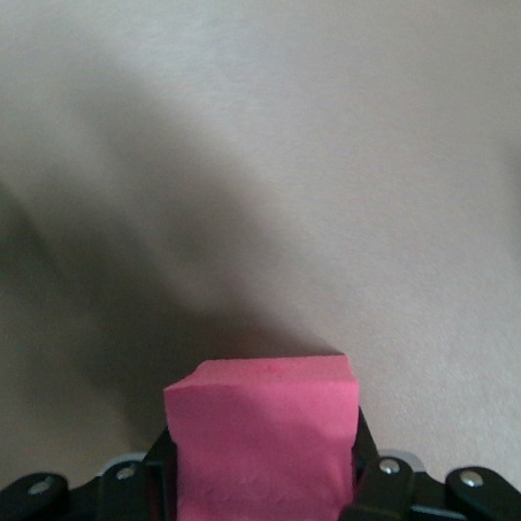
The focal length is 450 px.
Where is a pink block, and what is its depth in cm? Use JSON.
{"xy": [262, 428], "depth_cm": 12.9}
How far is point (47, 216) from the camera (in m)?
0.193
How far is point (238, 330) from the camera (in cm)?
18.7
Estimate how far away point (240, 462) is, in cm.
12.8
